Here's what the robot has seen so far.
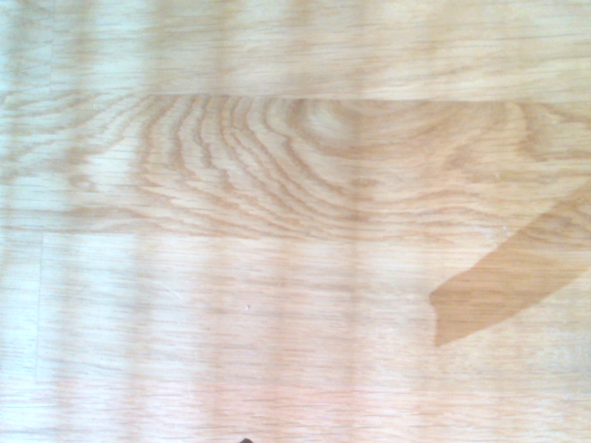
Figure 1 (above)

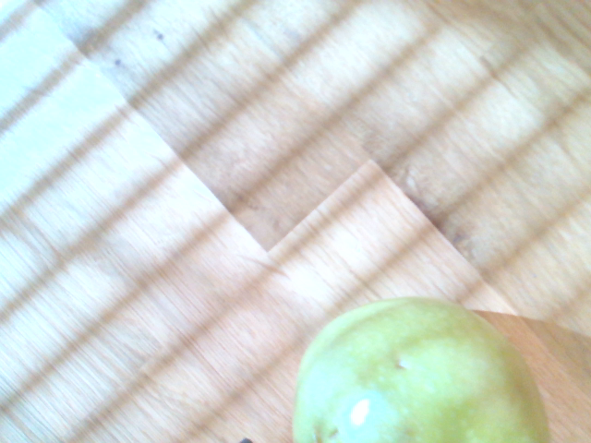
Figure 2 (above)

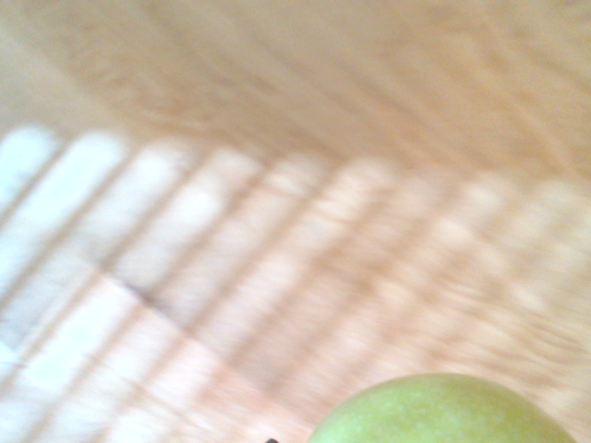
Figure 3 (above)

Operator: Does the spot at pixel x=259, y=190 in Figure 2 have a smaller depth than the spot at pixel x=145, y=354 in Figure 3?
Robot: yes
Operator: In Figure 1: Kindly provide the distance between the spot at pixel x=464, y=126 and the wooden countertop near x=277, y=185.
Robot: 7.2 centimetres
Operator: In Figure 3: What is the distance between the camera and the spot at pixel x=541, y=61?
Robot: 25.7 centimetres
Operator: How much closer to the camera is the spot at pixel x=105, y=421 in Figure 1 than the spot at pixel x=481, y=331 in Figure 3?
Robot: 5.8 centimetres
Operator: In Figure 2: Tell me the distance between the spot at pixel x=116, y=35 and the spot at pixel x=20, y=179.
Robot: 6.1 centimetres
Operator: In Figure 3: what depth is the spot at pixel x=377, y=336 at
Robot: 26.0 centimetres
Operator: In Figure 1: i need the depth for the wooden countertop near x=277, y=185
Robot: 20.6 centimetres
